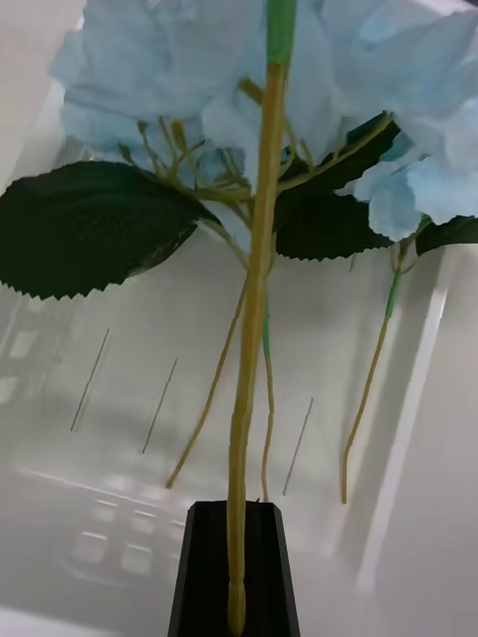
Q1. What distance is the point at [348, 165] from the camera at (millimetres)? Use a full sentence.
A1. The camera sees the point at [348, 165] at a depth of 193 millimetres.

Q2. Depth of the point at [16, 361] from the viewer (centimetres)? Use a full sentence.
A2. Along the camera's viewing axis, the point at [16, 361] is 20.8 centimetres out.

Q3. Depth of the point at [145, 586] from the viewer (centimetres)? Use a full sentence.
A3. Relative to the camera, the point at [145, 586] sits at a depth of 19.3 centimetres.

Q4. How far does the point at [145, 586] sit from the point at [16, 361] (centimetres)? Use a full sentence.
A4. The direct distance between the point at [16, 361] and the point at [145, 586] works out to 13.4 centimetres.

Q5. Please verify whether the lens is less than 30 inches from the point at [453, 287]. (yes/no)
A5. yes

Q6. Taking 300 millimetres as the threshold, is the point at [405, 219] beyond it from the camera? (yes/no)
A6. no

